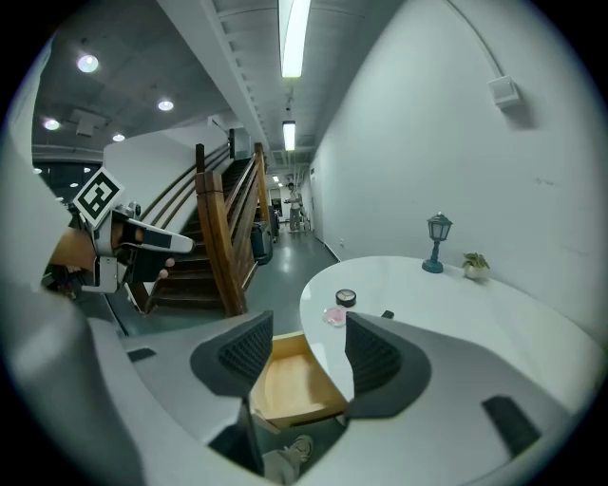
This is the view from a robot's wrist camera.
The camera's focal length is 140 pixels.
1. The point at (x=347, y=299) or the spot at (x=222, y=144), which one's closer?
the point at (x=347, y=299)
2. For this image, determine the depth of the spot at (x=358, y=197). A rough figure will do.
1.3 meters
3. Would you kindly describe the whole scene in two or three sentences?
A gripper with dark ribbed jaws is held over a light wooden drawer or box, next to a white table with a rounded edge that holds a small lamp-post-shaped ornament, a little potted plant, a round dark object and a pink item. On the left, a hand holds another gripper device with a black-and-white square marker on it, in front of a wooden staircase. A hallway with white walls and ceiling lights stretches into the background, where a person appears to be standing.
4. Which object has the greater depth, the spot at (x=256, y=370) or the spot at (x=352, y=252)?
the spot at (x=352, y=252)
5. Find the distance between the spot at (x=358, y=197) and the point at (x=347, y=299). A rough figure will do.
1.2 meters
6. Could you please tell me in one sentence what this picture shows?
It is a fisheye view past two dark gripper jaws, showing a white table with a few small items, an open wooden drawer or box, and a wooden staircase beside a long hallway.
